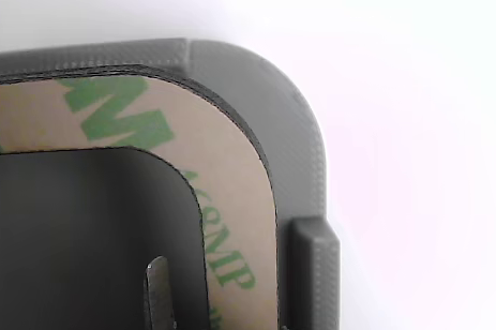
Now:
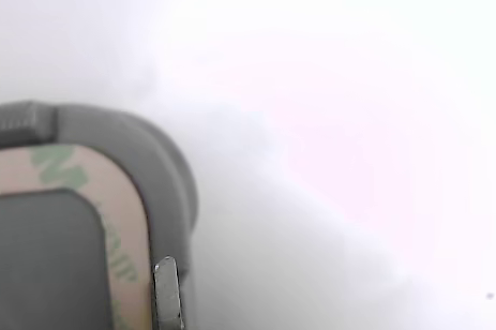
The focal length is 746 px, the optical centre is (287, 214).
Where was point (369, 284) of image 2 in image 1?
[460, 228]
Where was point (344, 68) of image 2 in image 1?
[454, 17]
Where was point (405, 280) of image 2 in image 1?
[493, 226]
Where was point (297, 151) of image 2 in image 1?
[404, 94]
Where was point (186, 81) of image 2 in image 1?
[299, 16]
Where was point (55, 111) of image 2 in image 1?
[194, 47]
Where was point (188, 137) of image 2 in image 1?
[297, 72]
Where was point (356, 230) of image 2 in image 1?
[453, 175]
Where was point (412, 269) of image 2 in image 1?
out of view
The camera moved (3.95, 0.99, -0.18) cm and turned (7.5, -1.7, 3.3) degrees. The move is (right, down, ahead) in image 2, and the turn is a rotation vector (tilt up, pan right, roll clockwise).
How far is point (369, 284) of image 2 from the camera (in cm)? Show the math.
In image 1: (460, 228)
Lens distortion: small
Corrected for the turn = (460, 228) rotated by (-7.5, 1.7, -3.3) degrees = (489, 316)
Parallax in x = 489 - 369 = 120 px
Pixels from centre = 489 - 287 = 202 px
Depth = (focal length · move right - pixels from centre · move ahead) / parallax = (746 · 3.95 - 202 · (-0.18)) / 120 = (2946.7 - (-36.36)) / 120 = 2983.06 / 120 = 24.9 cm
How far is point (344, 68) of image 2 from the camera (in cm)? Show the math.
In image 1: (454, 17)
Lens distortion: too large to triangulate
Estimated depth ≈ 23.1 cm
